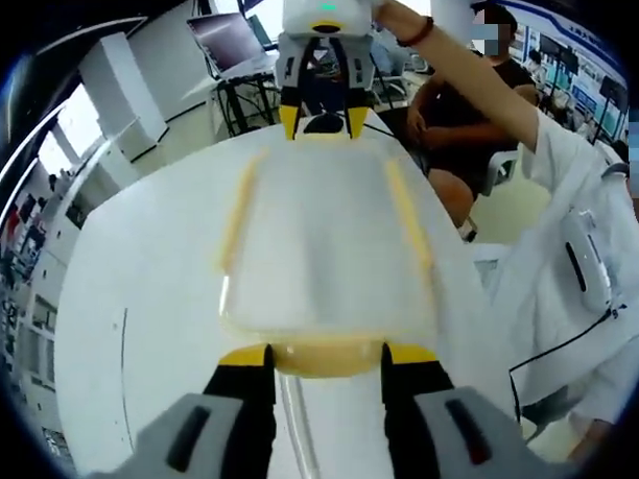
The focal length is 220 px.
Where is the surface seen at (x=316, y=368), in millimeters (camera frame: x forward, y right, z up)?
(103, -2, -69)

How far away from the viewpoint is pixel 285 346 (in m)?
0.11

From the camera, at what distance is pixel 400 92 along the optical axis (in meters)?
1.20

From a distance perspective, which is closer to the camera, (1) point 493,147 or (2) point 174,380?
(2) point 174,380

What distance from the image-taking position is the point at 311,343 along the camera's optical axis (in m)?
0.11

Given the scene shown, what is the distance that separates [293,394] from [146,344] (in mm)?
236

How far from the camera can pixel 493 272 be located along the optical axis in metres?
0.36

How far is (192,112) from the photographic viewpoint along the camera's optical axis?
10.038 feet

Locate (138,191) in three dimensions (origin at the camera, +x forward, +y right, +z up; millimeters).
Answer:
(469, -527, 141)

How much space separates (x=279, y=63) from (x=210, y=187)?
11.55 inches

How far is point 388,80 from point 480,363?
1.54 m

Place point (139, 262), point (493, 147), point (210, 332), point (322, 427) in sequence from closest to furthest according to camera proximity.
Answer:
point (322, 427) < point (210, 332) < point (139, 262) < point (493, 147)

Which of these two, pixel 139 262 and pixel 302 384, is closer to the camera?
pixel 302 384

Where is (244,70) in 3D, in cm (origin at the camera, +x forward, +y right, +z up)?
(41.1, -19.0, 42.6)

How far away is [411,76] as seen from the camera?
2.19m

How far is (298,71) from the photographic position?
0.17 meters

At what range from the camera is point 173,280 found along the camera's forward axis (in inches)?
11.02

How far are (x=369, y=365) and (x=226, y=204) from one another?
334 mm

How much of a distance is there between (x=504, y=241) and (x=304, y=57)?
1.35 metres

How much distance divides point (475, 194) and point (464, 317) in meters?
0.62

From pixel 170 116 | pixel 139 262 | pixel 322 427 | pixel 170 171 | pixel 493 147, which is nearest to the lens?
pixel 322 427

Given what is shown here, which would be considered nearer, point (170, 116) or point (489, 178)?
point (489, 178)

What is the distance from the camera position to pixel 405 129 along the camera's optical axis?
2.471ft
